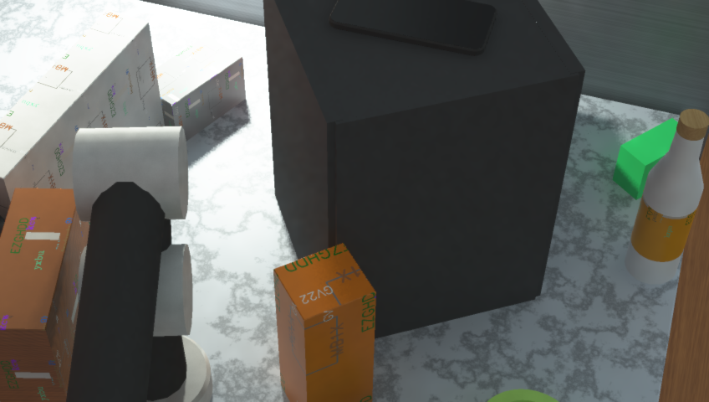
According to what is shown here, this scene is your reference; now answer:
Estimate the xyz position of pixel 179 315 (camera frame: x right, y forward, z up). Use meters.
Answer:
(-0.161, 1.060, -0.105)

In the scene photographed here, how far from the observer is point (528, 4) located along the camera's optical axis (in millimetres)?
1139

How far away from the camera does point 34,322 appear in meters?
1.019

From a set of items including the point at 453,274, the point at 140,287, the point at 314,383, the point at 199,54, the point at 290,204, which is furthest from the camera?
the point at 199,54

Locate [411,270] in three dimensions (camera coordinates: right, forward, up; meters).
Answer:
(0.060, 1.203, -0.073)

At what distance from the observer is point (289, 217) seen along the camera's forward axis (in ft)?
4.402

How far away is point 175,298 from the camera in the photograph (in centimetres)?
105.5

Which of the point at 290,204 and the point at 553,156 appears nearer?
the point at 553,156

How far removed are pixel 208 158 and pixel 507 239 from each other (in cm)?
43.5

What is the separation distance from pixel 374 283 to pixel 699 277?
1425 millimetres

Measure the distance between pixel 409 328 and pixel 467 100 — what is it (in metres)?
0.329

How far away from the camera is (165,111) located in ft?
4.729

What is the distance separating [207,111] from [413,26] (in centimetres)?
45.9

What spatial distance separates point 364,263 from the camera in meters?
1.171

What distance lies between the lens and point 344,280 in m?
1.077

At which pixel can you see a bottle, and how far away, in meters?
(669,204), 1.232 meters

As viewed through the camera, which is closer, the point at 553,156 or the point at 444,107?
the point at 444,107

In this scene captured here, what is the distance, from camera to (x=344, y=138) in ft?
3.394
